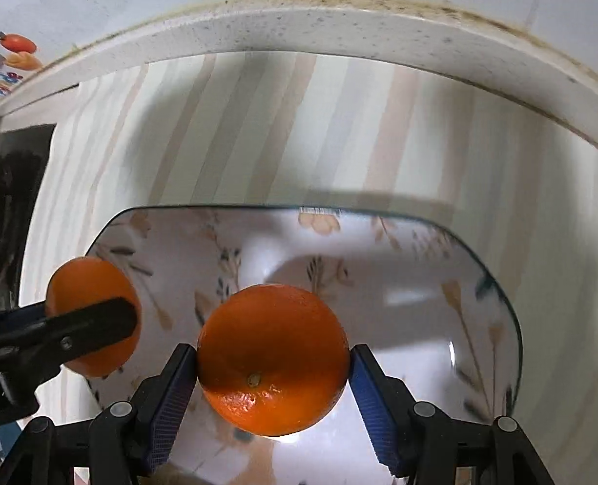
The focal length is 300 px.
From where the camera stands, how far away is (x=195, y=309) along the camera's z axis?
167mm

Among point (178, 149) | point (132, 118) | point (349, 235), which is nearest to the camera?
point (349, 235)

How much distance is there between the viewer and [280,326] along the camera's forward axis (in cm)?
10.0

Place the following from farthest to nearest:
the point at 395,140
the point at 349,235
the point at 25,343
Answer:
the point at 395,140, the point at 349,235, the point at 25,343

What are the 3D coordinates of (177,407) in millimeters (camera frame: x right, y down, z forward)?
(-40, 55, 84)

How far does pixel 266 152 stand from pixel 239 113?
0.037 meters

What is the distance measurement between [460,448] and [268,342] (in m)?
0.071

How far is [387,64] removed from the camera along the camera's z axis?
6.14 inches

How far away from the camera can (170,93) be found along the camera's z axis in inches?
8.08

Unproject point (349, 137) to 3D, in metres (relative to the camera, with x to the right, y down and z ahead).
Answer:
(0.029, -0.058, 0.159)

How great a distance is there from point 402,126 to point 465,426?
5.65 inches

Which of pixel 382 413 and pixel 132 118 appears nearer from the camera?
pixel 382 413

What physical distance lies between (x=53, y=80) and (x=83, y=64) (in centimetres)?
10.2

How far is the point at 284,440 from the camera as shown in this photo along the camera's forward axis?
14.1 cm

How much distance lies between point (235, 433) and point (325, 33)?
0.245 meters

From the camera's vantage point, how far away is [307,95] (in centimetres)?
16.9

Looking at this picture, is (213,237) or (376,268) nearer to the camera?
(376,268)

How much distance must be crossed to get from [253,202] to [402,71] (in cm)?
12.1

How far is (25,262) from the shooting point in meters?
0.261

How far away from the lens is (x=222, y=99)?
18.8cm

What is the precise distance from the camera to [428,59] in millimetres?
140

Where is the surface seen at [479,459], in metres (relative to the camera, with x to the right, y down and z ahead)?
(0.053, 0.058, 0.057)

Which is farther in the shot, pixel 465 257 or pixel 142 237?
pixel 142 237
